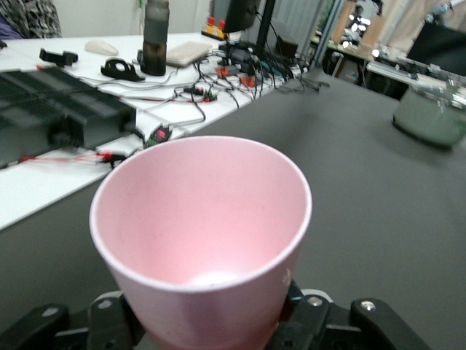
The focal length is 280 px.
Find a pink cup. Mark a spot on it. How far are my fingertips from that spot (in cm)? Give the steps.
Where the fingertips would meet: pixel (217, 285), depth ≈ 16.4 cm
Pink cup: pixel (199, 220), depth ≈ 14.8 cm
Forward = object depth - fingertip depth = 14.8 - 16.4 = -1.6 cm
Right of the fingertips ≈ -0.8 cm
Down from the fingertips ≈ -4.0 cm
Total distance = sqrt(forward^2 + right^2 + down^2) = sqrt((-1.6)^2 + (-0.8)^2 + (-4.0)^2) = 4.4 cm
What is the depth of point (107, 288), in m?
0.305
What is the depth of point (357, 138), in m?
0.852
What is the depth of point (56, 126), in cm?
46.5
